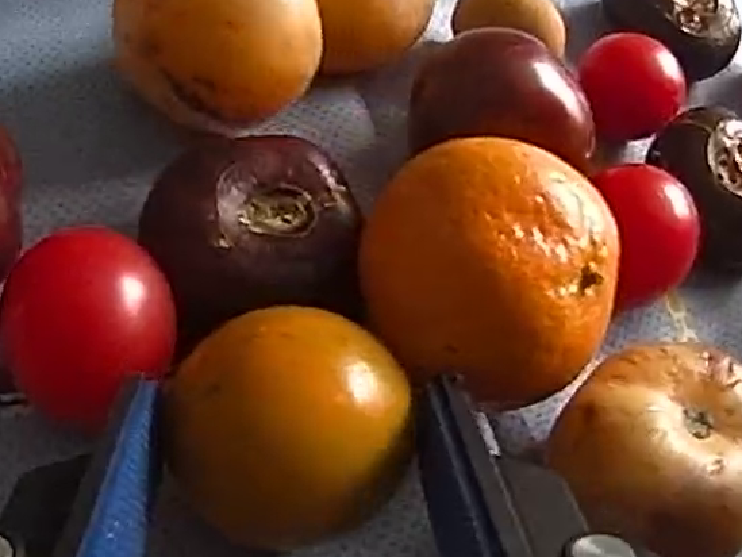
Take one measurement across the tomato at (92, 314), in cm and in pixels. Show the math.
Real span ≈ 2.9 cm
Opposite edges: (13, 379), (154, 264)
Span in the image = sqrt((154 - 13)^2 + (379 - 264)^2) = 182 px
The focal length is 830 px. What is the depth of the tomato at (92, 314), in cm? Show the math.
Depth = focal length * real span / span in the image = 830 * 2.9 / 182 = 13.2 cm
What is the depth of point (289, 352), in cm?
11.4
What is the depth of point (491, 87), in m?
0.157
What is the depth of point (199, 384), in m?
0.114
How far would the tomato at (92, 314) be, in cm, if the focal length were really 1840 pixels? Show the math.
Depth = focal length * real span / span in the image = 1840 * 2.9 / 182 = 29.3 cm
